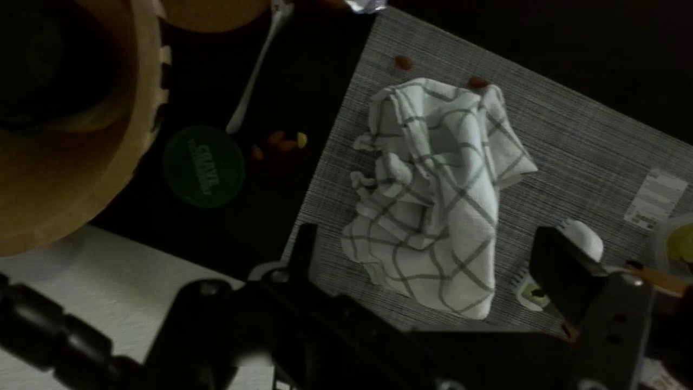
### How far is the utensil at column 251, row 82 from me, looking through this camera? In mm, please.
395 millimetres

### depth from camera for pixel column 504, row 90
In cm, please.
40.0 centimetres

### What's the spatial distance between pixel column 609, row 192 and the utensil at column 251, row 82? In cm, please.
38.9 centimetres

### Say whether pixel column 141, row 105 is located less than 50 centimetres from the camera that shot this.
yes

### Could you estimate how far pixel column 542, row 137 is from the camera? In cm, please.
40.9 centimetres

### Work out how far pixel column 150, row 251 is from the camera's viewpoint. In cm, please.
44.2 centimetres

